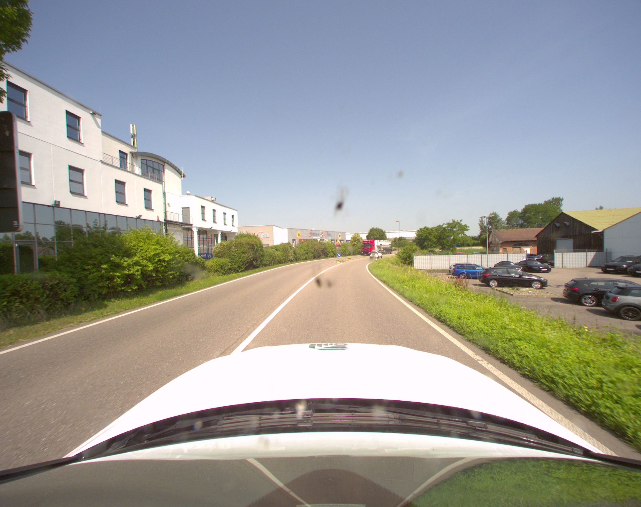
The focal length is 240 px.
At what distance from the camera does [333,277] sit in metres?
14.8

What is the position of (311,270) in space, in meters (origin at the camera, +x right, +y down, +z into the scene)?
(-1.14, 1.55, 20.05)

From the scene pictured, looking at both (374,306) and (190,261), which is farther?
(190,261)

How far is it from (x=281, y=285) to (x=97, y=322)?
6.64 m

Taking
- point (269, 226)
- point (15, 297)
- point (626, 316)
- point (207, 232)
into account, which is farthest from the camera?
point (269, 226)

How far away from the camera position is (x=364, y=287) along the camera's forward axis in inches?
416

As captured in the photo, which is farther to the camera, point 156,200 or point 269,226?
point 269,226

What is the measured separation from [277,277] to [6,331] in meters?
10.5

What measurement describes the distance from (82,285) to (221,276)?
8.01 metres

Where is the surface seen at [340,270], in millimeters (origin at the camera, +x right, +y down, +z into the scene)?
(1305, 1580, 20785)

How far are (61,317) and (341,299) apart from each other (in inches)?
278

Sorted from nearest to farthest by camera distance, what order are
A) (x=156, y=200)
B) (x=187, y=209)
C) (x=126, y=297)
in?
(x=126, y=297) < (x=156, y=200) < (x=187, y=209)

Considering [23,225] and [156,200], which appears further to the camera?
[156,200]

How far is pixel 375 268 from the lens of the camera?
809 inches

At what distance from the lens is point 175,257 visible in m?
9.54

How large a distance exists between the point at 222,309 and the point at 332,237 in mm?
67661

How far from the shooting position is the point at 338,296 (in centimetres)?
835

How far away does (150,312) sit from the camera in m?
6.30

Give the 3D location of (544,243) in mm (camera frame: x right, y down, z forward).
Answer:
(40171, -1480, 43936)

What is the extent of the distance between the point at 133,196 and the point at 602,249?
57389 millimetres

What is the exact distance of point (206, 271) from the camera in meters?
13.2

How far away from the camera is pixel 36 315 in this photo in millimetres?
5405

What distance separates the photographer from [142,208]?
82.9 ft
